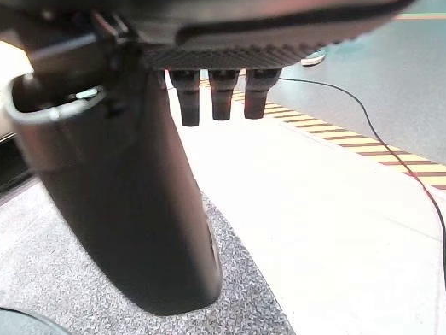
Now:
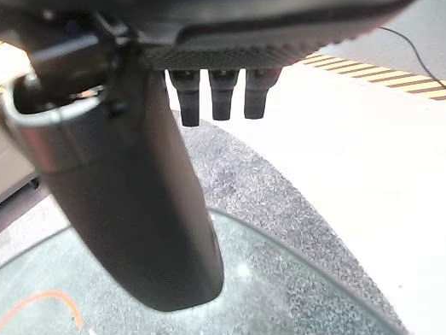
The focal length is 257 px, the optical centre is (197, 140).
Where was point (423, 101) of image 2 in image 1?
[371, 164]
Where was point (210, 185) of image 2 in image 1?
hidden
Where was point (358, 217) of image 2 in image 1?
[304, 288]
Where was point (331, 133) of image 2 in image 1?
[285, 188]
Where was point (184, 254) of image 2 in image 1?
on the gripper
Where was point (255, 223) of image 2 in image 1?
hidden
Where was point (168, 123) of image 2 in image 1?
on the gripper
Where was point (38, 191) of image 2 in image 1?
out of view
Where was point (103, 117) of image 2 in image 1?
on the gripper
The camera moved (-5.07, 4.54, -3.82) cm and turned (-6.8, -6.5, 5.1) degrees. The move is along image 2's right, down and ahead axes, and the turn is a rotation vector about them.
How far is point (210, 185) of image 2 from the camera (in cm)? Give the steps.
In image 1: hidden, so can't triangulate
Depth ≈ 80.3 cm
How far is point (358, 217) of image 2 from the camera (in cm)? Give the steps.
In image 1: (304, 288)
Lens distortion: small
Without the rotation = (304, 288) rotated by (6.8, 6.5, -5.1) degrees = (344, 246)
Shift in y = 246 - 217 = 29 px
Pixels from centre = 246 - 140 = 106 px
Depth = (focal length · move down - pixels from centre · move ahead) / shift = (257 · 4.54 - 106 · (-3.82)) / 29 = (1166.78 - (-404.92)) / 29 = 1571.7 / 29 = 54.2 cm
